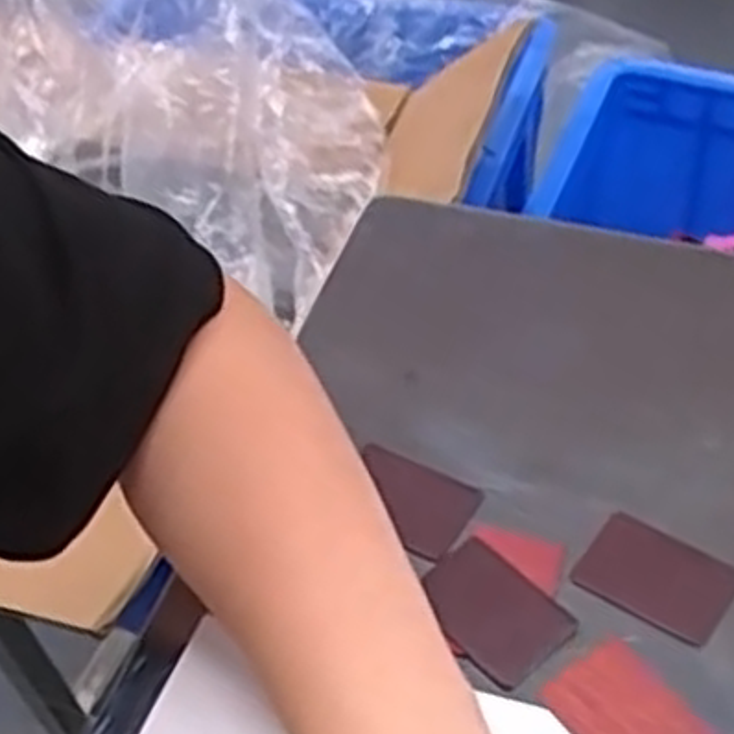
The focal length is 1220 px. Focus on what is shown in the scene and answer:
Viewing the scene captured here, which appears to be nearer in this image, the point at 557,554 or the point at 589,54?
the point at 557,554

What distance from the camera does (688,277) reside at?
513 millimetres

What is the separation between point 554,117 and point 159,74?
0.390m

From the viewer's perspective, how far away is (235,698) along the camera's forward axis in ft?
1.318

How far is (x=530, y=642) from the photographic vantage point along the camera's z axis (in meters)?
0.405

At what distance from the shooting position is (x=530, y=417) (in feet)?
1.543

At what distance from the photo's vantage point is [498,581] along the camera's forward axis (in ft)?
1.383

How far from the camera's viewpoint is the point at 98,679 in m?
1.200

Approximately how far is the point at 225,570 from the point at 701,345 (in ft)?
0.749

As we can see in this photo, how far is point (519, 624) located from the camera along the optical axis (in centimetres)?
41.0

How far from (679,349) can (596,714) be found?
166mm

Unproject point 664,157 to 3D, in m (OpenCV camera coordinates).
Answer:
(0.236, -0.165, 0.965)

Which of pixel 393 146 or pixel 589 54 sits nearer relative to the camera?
pixel 393 146

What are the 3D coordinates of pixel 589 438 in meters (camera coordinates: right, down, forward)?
(0.085, 0.027, 0.461)

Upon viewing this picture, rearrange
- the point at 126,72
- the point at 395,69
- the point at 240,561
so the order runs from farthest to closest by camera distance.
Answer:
the point at 395,69
the point at 126,72
the point at 240,561

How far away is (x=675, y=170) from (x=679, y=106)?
6.2 cm

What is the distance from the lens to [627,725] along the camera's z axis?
14.92 inches

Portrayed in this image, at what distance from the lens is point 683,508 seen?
1.422 feet

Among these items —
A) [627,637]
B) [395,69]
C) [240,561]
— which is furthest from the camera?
[395,69]

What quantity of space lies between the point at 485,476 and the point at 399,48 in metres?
0.595

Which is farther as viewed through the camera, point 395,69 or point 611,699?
point 395,69

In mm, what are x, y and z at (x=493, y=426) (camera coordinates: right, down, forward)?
(49, 23, 468)
